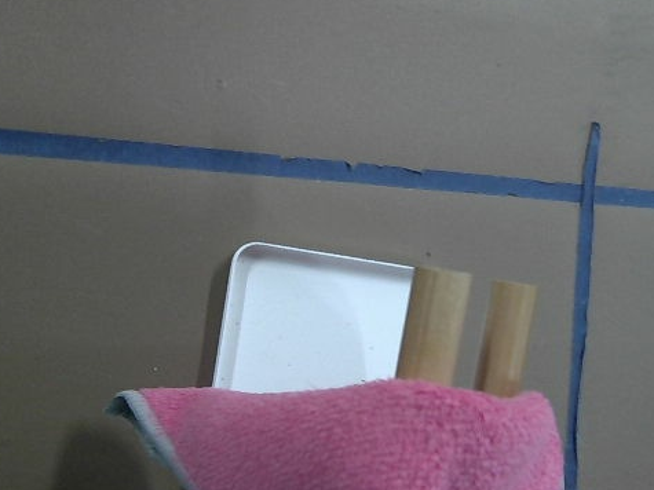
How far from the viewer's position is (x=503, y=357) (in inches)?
7.96

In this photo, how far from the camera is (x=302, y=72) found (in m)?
0.296

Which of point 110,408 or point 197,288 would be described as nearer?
point 110,408

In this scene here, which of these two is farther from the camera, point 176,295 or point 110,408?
point 176,295

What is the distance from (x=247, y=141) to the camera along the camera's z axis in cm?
28.9

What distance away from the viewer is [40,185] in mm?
265

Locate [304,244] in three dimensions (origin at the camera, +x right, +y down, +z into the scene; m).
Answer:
(-0.010, 0.000, 0.296)

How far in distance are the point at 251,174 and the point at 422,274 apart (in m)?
0.142

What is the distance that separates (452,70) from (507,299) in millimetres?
154

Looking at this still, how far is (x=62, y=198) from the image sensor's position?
268 millimetres

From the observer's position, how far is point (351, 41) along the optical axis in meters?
0.303

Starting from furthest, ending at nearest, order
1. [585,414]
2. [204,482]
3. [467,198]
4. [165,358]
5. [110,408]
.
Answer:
[585,414], [467,198], [165,358], [110,408], [204,482]

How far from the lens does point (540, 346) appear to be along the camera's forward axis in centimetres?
33.4

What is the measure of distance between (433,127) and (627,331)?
16.1cm

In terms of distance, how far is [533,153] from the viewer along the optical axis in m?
0.332

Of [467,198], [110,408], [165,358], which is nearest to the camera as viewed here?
[110,408]

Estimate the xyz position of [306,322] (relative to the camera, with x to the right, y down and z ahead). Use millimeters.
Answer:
(-10, 36, 295)

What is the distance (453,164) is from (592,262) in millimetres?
99

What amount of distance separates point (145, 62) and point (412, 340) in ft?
0.589

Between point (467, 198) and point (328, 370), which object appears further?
point (467, 198)

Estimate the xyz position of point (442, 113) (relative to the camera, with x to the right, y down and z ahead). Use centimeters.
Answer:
(5.7, -6.4, 31.6)

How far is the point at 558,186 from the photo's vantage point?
33.6 centimetres

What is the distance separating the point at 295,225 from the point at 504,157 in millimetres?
115
